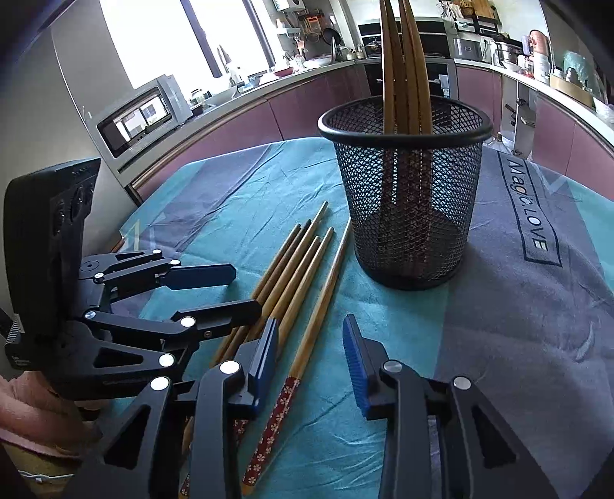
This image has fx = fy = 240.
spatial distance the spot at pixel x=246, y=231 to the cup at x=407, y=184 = 16.6 cm
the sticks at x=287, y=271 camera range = 16.5 cm
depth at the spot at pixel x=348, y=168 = 10.3 cm
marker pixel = not in view
